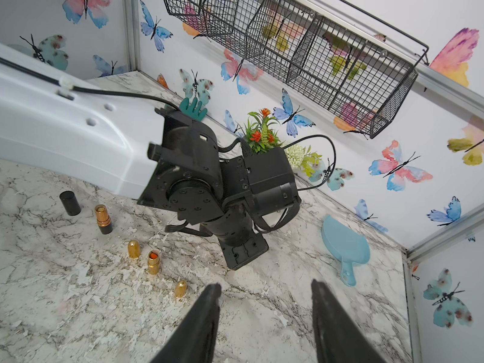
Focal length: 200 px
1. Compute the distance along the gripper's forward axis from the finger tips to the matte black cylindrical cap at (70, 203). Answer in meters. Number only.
0.238
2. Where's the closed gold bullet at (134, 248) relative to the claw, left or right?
left
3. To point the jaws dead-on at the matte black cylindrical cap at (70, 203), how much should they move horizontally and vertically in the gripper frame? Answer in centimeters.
33.8 to the left / 10.6 down
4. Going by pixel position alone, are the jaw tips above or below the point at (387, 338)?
above
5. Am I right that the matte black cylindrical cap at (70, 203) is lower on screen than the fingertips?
no
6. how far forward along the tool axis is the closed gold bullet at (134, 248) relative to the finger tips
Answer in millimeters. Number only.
204
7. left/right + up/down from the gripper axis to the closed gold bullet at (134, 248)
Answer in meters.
0.223 to the left / 0.171 down
